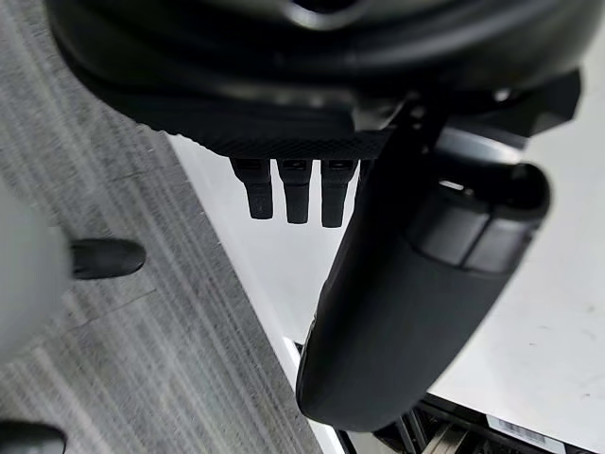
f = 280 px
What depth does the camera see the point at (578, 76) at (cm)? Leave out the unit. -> 5.4
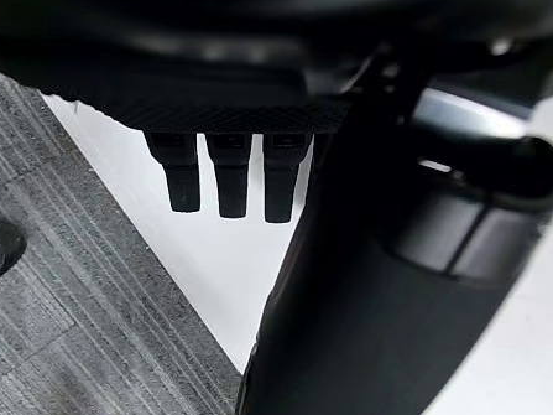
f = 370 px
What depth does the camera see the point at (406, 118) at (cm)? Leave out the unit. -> 4.8
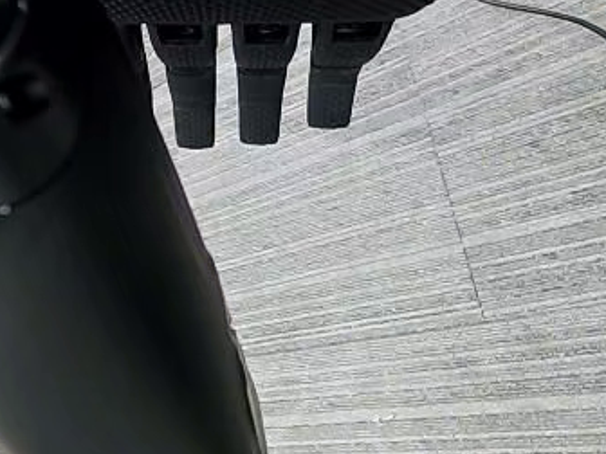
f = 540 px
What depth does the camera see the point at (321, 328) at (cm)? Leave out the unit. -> 71.1
